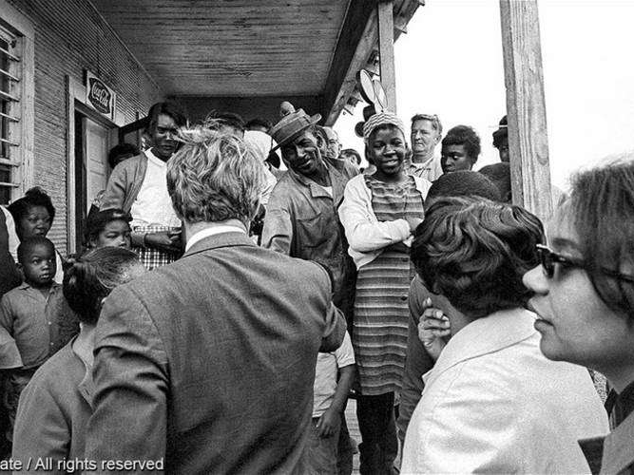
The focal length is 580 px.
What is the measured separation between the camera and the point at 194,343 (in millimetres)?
1340

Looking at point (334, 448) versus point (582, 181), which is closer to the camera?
point (582, 181)

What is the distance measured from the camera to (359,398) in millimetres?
2886

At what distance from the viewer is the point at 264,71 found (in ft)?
29.5

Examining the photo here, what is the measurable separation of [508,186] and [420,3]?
8.78 feet

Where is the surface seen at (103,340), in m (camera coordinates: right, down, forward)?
(-0.47, 0.23, 1.27)

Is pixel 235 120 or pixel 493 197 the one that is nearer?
pixel 493 197

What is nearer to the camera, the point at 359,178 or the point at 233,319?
the point at 233,319

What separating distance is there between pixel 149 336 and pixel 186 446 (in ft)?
0.96

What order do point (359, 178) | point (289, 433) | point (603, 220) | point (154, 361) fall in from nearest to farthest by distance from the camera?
point (603, 220) < point (154, 361) < point (289, 433) < point (359, 178)

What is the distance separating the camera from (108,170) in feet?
23.6

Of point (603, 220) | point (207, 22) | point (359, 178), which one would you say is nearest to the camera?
point (603, 220)

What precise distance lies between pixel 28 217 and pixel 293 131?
1919 millimetres

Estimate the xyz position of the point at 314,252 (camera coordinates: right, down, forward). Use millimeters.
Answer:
(-15, 79, 3117)

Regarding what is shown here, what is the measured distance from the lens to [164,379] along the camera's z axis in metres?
1.28

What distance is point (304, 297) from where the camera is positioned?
1554mm

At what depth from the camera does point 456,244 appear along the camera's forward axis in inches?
58.3

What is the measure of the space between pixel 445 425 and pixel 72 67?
19.0 ft

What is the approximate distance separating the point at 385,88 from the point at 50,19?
3117 mm

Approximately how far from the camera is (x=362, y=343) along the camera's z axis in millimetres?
2806

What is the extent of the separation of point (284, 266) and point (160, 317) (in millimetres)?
377

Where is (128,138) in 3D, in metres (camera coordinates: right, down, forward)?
(-2.57, -1.36, 7.96)

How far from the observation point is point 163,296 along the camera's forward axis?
1319 mm
